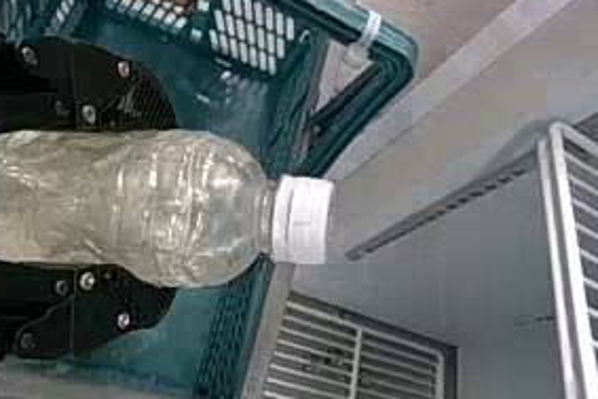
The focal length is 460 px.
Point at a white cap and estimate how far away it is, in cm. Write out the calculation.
Position in the image: (305, 220)
Edge pixels: (296, 263), (305, 177)
Size in pixels = sqrt((305 - 296)**2 + (263 - 177)**2) = 86 px
Real size ~ 2.8 cm
Distance from the camera = focal length * real size / size in pixels = 460 * 2.8 / 86 = 15.0 cm
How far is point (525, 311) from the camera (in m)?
0.58
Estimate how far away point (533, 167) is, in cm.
34.2
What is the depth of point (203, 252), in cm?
14.4
